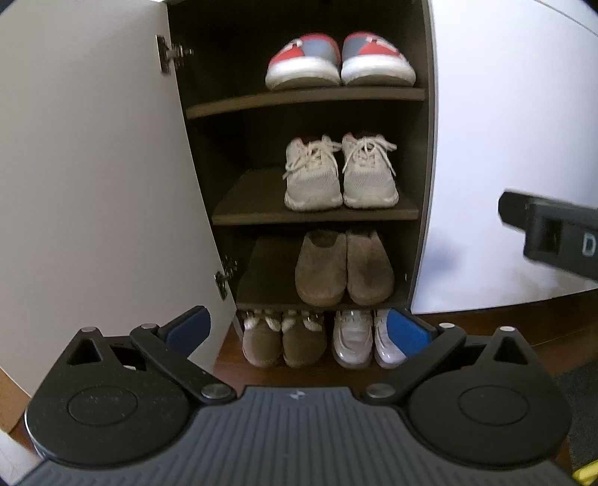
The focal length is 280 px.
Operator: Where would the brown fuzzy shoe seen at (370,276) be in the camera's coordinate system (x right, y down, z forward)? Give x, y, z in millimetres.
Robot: [143, 61, 575]
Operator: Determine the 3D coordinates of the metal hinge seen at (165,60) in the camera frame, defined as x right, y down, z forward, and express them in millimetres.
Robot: [-201, -274, 307]
